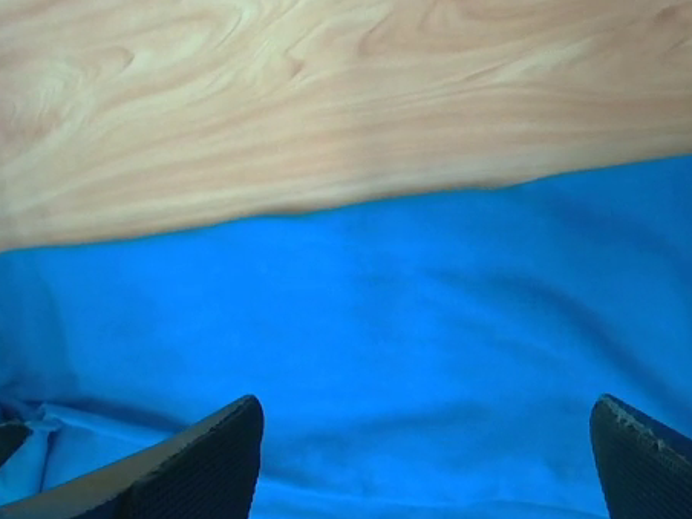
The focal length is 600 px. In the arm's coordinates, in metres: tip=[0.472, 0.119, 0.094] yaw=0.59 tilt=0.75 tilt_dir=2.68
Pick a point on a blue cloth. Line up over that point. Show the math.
Blue cloth: pixel (427, 345)
Spot straight below the gripper: (514, 344)
Gap right in the picture ~ -0.034 m
Gap up in the picture ~ -0.004 m
Picture right, in the arm's axes = (cos(yaw), sin(yaw)) = (cos(0.59), sin(0.59)) = (0.831, 0.556)
Picture up, in the arm's axes = (-sin(yaw), cos(yaw)) = (-0.556, 0.831)
Move = gap right * picture right + gap up * picture up = -0.034 * (0.831, 0.556) + (-0.004) * (-0.556, 0.831) = (-0.026, -0.022) m
Goal = tip + move = (0.472, 0.119) + (-0.026, -0.022) = (0.446, 0.097) m
Length of the move = sqrt((-0.026)**2 + (-0.022)**2) = 0.034 m
Lined up before the move (within 0.02 m)? 0.034 >= 0.02, so no
